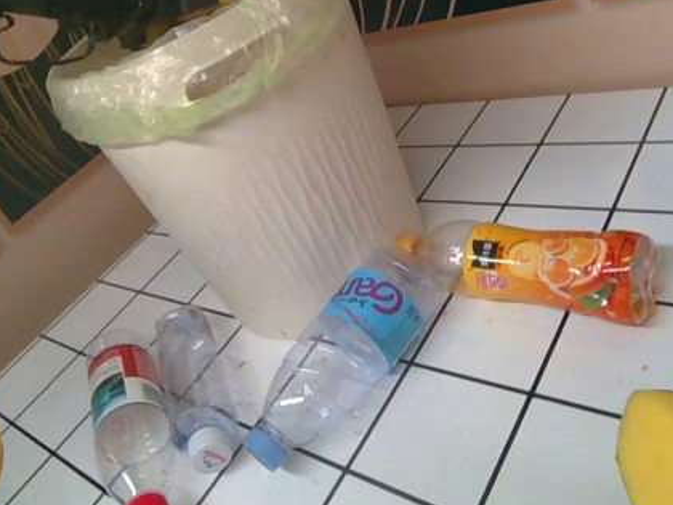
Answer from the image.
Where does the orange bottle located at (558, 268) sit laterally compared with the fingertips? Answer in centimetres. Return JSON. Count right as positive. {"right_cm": 18.4}
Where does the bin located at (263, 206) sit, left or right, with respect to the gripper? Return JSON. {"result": "left"}
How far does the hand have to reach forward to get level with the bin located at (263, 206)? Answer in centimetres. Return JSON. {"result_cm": 37.3}
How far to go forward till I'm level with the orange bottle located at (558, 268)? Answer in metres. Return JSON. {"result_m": 0.308}
